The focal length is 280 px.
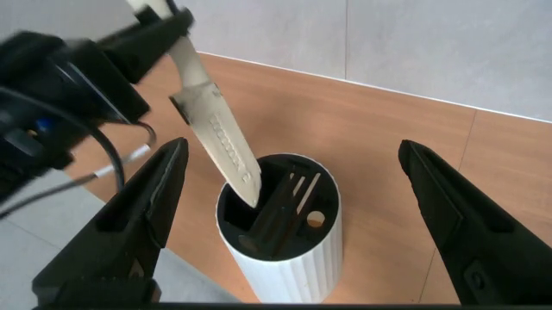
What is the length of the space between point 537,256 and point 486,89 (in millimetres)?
667

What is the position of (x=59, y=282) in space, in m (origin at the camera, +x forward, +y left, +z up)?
(0.060, 0.047, -0.028)

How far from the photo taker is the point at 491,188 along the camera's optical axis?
49.9 centimetres

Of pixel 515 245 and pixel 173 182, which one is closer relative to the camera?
pixel 515 245

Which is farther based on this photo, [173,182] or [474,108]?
[474,108]

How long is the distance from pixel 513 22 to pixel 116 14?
1111 mm

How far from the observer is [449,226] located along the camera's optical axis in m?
0.09

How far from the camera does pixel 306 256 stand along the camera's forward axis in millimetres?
297

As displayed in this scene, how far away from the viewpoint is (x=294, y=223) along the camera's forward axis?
0.31m

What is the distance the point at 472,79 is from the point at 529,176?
221 mm

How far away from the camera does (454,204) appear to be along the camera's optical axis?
0.09 meters

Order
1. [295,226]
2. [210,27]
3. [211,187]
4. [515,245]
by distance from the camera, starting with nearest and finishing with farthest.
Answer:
[515,245] → [295,226] → [211,187] → [210,27]

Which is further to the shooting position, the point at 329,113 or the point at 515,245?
the point at 329,113

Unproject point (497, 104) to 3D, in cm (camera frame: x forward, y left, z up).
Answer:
(59.6, -47.9, 10.4)

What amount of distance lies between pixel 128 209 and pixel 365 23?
68.1cm

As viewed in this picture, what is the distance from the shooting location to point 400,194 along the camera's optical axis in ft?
1.71

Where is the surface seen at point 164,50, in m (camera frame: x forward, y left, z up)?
(0.214, 0.085, 0.079)

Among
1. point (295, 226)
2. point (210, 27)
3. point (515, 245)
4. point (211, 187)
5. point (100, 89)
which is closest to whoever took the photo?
point (515, 245)

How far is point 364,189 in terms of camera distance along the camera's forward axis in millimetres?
543

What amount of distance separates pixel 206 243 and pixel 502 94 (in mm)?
671

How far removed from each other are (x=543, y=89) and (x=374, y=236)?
0.44 m

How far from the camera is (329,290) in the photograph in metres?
0.42

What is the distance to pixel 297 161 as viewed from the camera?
1.201 ft
